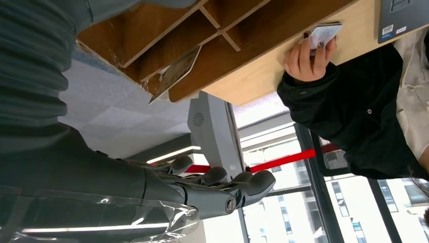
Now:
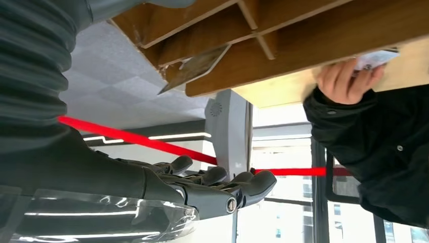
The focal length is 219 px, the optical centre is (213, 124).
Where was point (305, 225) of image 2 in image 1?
[311, 211]
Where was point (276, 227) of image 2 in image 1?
[284, 221]
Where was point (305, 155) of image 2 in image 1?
[293, 144]
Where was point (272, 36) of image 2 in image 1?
[234, 32]
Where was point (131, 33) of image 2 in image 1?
[109, 57]
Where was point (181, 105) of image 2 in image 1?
[162, 125]
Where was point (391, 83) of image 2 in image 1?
[347, 55]
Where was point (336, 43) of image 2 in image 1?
[287, 25]
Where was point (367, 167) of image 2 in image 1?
[348, 135]
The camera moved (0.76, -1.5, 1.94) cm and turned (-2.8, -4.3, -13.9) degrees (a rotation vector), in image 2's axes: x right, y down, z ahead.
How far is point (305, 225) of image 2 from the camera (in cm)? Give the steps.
Match in image 1: (311, 211)
Lens distortion: small
Without the rotation = (311, 211) rotated by (2.8, 4.3, 13.9) degrees = (306, 225)
Shift in x = 306 - 305 = 1 px, too small to triangulate
Depth: about 317.2 cm
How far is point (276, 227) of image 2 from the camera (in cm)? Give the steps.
Match in image 1: (284, 221)
Lens distortion: small
Without the rotation = (284, 221) rotated by (2.8, 4.3, 13.9) degrees = (276, 227)
Shift in x = 276 - 276 = 0 px, too small to triangulate
Depth: about 339.4 cm
